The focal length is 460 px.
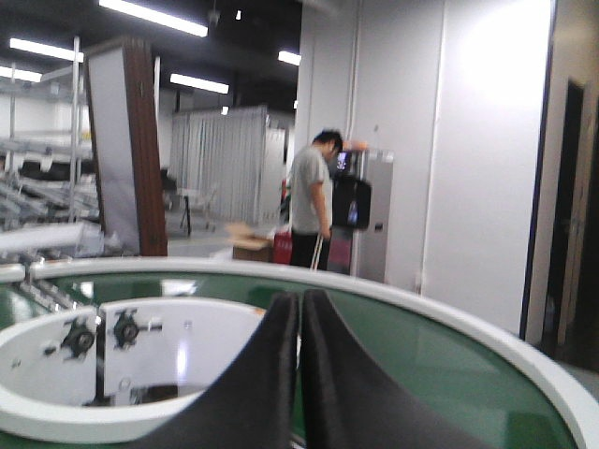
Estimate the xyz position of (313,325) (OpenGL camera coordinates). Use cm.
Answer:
(0.3, -2.4, -9.7)

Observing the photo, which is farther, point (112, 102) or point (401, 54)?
point (401, 54)

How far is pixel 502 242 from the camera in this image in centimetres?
325.2

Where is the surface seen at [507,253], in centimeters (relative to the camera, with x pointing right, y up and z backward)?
(144.8, -29.7, -322.4)

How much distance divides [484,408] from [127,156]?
179.1 cm

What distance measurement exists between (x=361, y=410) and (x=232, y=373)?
25mm

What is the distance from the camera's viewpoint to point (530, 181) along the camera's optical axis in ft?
10.227

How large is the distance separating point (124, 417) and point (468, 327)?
2.915ft

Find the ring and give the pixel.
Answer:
(57,412)

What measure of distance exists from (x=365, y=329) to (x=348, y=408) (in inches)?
47.64

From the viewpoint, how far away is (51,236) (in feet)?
6.293

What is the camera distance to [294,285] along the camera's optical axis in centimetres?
162.7

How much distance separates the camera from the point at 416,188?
3.713 meters

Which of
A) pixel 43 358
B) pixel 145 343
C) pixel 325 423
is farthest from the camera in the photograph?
pixel 145 343

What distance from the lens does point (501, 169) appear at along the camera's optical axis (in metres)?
3.250

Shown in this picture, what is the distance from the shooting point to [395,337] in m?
1.187

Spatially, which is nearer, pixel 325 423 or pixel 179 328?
pixel 325 423

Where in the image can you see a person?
(310, 200)

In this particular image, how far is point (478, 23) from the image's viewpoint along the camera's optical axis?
11.160ft
